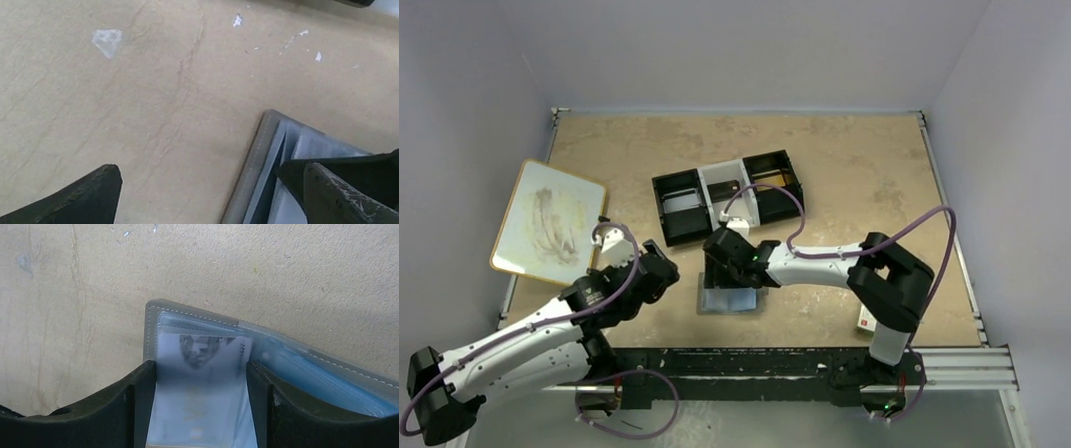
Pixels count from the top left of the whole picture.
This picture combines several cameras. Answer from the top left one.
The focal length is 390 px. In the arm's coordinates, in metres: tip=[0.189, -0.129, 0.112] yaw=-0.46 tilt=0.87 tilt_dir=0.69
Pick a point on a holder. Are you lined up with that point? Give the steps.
Holder: pixel (252, 194)
Spot straight below the gripper: (142, 138)
Gap right in the picture ≈ 0.073 m
Gap up in the picture ≈ -0.041 m
Picture right, in the arm's axes = (cos(yaw), sin(yaw)) = (cos(-0.46), sin(-0.46)) = (0.896, -0.444)
Picture up, in the arm's axes = (-sin(yaw), cos(yaw)) = (0.444, 0.896)
Move = gap right × picture right + gap up × picture up = 0.073 × (0.896, -0.444) + (-0.041) × (0.444, 0.896) = (0.047, -0.069) m
Target = tip + move = (0.189, -0.129) + (0.047, -0.069) = (0.236, -0.198) m
Length of the move = √(0.047² + (-0.069)²) = 0.083 m
Lined up (within 0.02 m)? 0.083 ≥ 0.02, so no
